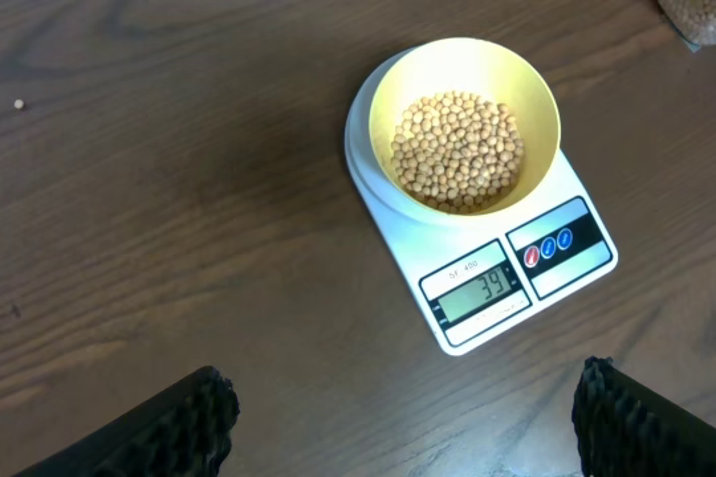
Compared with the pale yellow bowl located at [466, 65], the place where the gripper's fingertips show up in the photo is lower.
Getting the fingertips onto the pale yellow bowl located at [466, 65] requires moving 4.1 cm right, 5.0 cm up and 24.5 cm forward.
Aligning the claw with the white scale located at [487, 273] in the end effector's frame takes 5.9 cm right and 8.8 cm down.
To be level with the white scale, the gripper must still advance 19.9 cm.
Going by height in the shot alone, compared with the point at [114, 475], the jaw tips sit higher.
